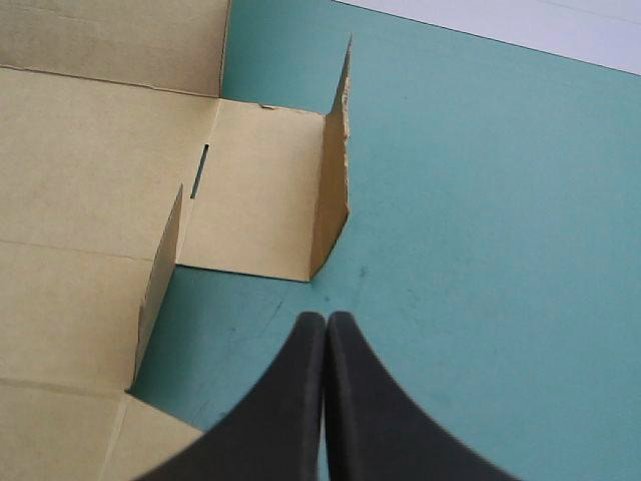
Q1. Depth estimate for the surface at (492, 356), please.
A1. 36.7 cm.

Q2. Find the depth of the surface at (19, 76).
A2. 46.5 cm.

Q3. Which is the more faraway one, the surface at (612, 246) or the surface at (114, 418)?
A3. The surface at (612, 246).

